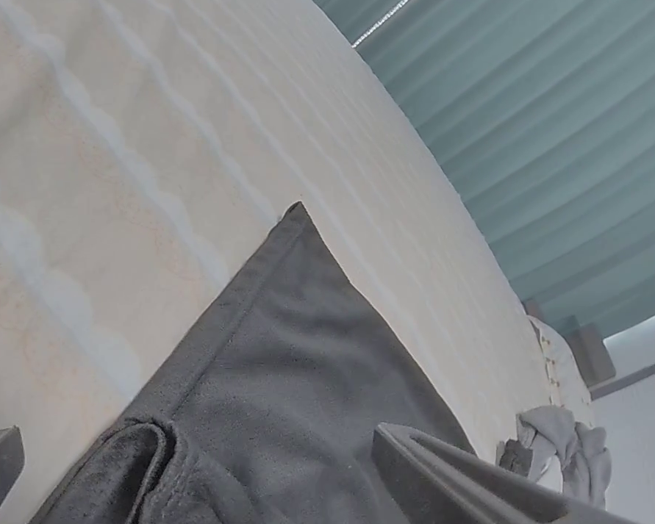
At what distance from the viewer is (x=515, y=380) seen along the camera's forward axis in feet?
2.42

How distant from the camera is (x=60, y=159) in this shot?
132mm

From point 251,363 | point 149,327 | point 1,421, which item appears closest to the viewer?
point 1,421

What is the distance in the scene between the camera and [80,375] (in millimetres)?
105

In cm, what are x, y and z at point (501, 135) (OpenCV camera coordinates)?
(70.4, -47.6, 148.5)

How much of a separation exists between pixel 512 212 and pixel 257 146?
62.38 inches

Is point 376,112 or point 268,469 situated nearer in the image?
point 268,469

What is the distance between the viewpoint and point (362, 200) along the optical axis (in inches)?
16.27

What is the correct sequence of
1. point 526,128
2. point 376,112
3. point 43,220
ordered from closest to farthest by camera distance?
point 43,220 < point 376,112 < point 526,128

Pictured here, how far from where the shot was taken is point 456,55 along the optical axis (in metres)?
1.38

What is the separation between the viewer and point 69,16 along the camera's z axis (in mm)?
170

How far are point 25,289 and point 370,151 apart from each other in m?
0.50

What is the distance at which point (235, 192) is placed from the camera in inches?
9.08

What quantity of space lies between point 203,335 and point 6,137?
0.12 m

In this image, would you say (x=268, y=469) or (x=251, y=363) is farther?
(x=251, y=363)

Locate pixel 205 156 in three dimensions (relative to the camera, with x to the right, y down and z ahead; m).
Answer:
(-0.072, -0.065, 0.222)

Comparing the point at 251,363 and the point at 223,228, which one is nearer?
the point at 251,363

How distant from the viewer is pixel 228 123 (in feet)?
0.86

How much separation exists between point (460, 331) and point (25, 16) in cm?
55.0

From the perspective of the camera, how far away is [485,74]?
4.559 feet

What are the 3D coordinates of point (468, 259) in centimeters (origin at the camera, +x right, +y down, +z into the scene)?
(29.2, -0.5, 80.9)

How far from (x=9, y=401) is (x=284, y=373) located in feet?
0.42

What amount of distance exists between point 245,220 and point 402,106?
147.3cm
